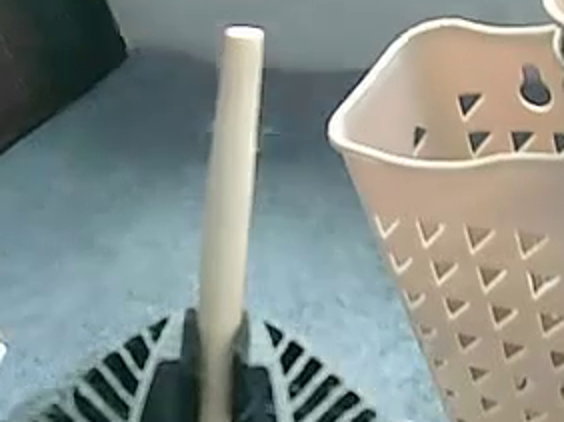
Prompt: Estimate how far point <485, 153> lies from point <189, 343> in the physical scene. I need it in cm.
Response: 23

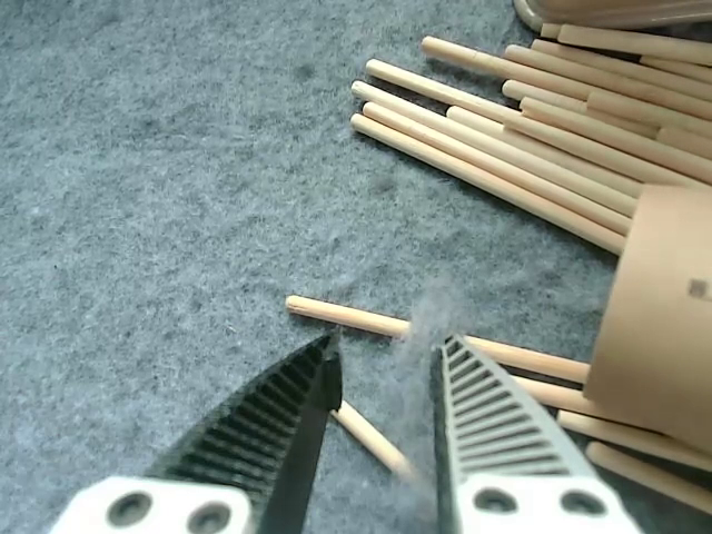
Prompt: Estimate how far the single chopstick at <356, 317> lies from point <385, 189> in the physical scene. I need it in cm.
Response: 5

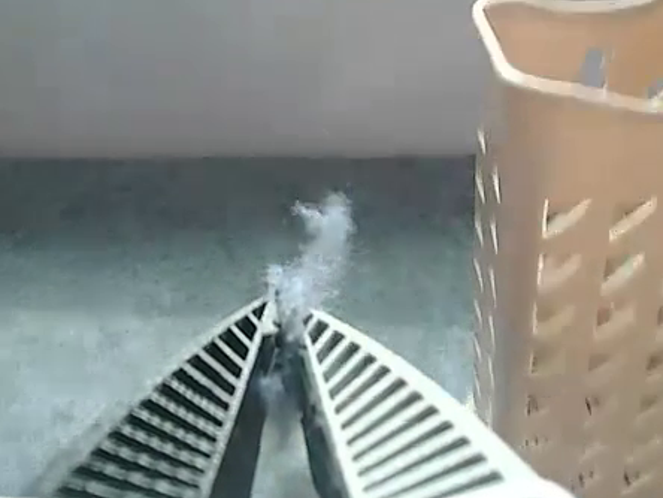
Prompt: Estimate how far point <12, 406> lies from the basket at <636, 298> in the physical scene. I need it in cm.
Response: 27

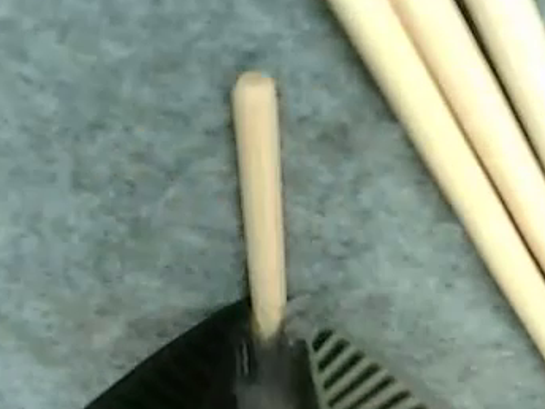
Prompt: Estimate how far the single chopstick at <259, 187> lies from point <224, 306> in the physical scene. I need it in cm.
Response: 3

